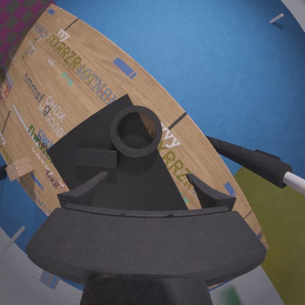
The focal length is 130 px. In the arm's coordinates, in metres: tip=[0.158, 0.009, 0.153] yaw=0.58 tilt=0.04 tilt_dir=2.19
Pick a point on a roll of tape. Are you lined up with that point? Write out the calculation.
Roll of tape: pixel (122, 145)
Going straight down, the gripper lands at: (147, 154)
Error right in the picture ≈ -0.050 m
Error up in the picture ≈ 0.022 m
Picture right, in the arm's axes = (cos(yaw), sin(yaw)) = (cos(0.58), sin(0.58)) = (0.836, 0.548)
Picture up, in the arm's axes = (-sin(yaw), cos(yaw)) = (-0.548, 0.836)
Move = error right · picture right + error up · picture up = -0.050 · (0.836, 0.548) + 0.022 · (-0.548, 0.836) = (-0.054, -0.009) m
Target = tip + move = (0.158, 0.009) + (-0.054, -0.009) = (0.104, 0.000) m
Length of the move = √((-0.054)² + (-0.009)²) = 0.055 m
Lined up (within 0.02 m)? 0.055 ≥ 0.02, so no
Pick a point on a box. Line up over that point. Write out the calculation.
Box: pixel (19, 168)
Going straight down, the gripper lands at: (147, 154)
Error right in the picture ≈ -0.343 m
Error up in the picture ≈ -0.037 m
Picture right, in the arm's axes = (cos(yaw), sin(yaw)) = (cos(0.58), sin(0.58)) = (0.836, 0.548)
Picture up, in the arm's axes = (-sin(yaw), cos(yaw)) = (-0.548, 0.836)
Move = error right · picture right + error up · picture up = -0.343 · (0.836, 0.548) + (-0.037) · (-0.548, 0.836) = (-0.266, -0.219) m
Target = tip + move = (0.158, 0.009) + (-0.266, -0.219) = (-0.108, -0.210) m
Length of the move = √((-0.266)² + (-0.219)²) = 0.345 m
Lined up already (within 0.02 m)? 0.345 ≥ 0.02, so no
